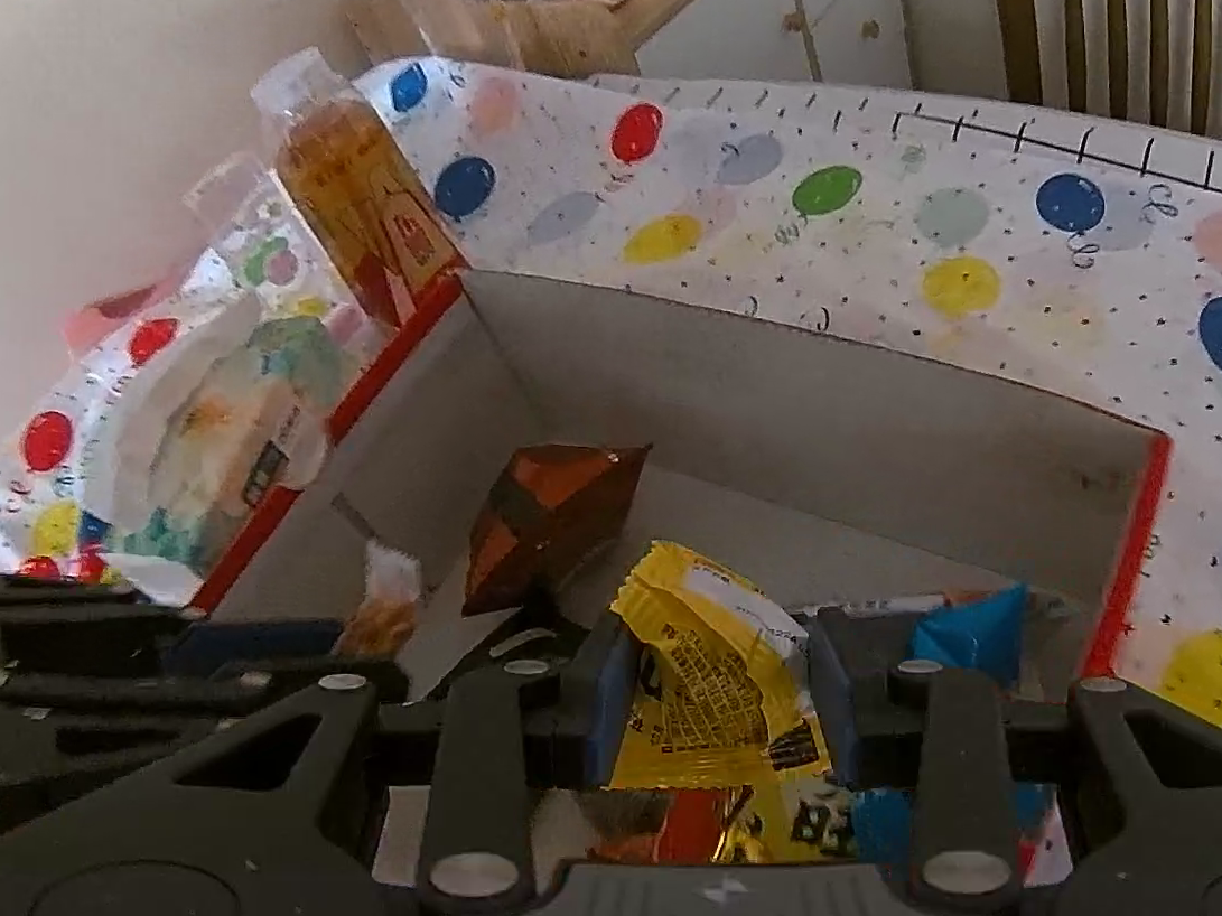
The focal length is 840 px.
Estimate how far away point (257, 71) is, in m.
0.658
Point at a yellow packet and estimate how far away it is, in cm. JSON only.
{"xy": [720, 667], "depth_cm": 13.3}
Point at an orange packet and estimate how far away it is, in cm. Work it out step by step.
Location: (541, 522)
Endpoints: (484, 503), (604, 550)
Size in the image = √((604 − 484)² + (550 − 503)²) = 129 px
Real size ≈ 4.7 cm
Depth = focal length × real size / size in the image = 840 × 4.7 / 129 = 30.6 cm
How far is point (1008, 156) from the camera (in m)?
0.438
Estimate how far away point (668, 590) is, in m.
0.135
